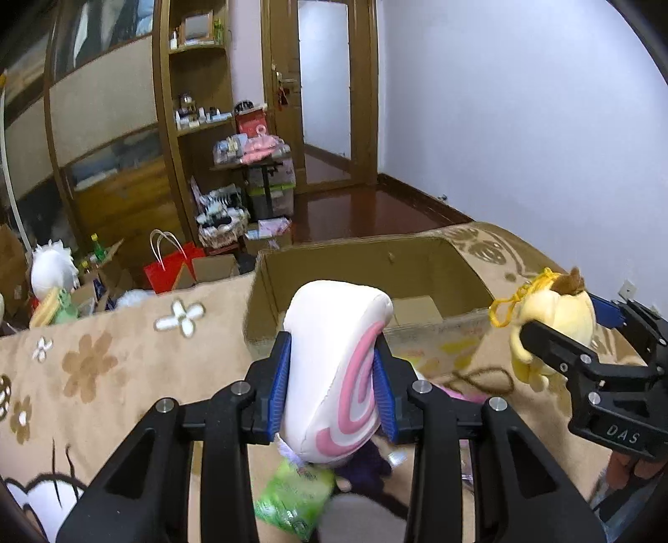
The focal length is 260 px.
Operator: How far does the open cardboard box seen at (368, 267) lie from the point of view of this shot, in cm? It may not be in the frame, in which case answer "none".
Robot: 32.5 cm
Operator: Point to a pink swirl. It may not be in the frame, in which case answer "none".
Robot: (334, 368)
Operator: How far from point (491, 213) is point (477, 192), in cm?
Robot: 14.5 cm
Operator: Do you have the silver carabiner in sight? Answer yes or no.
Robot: no
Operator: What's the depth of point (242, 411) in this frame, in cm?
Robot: 6.7 cm
